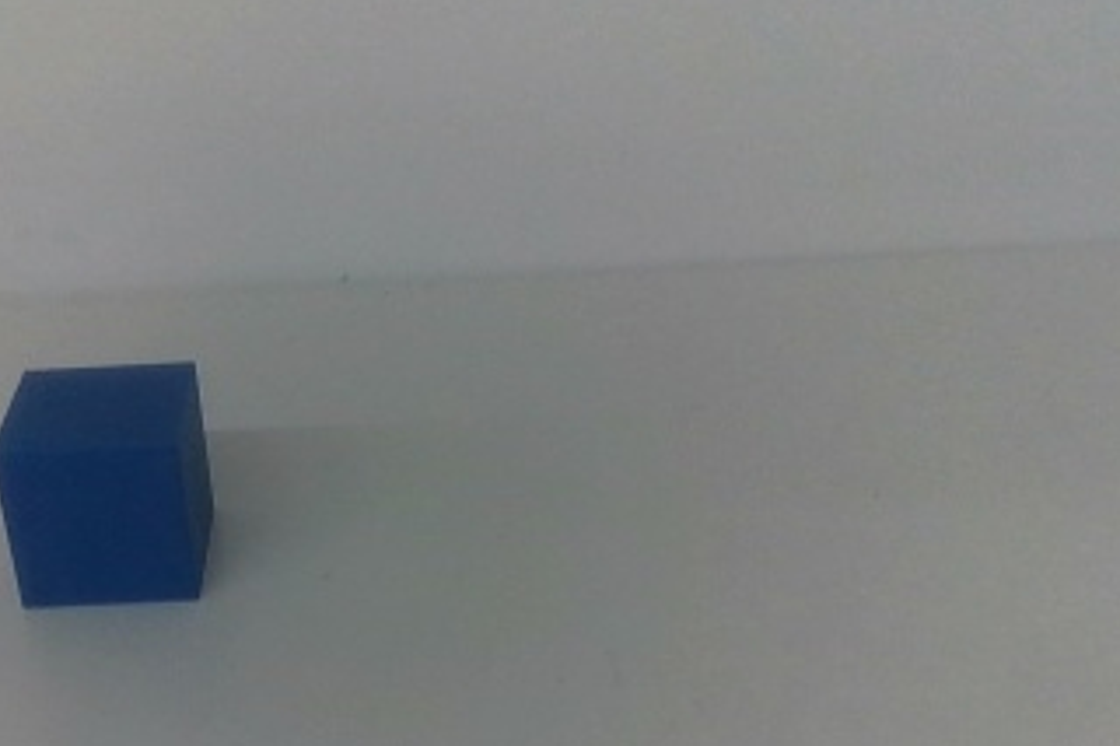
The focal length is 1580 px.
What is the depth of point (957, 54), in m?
0.563
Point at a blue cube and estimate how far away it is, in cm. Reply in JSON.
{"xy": [96, 450], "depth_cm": 40.5}
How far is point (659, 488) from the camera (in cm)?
47.5
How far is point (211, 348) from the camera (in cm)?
57.8
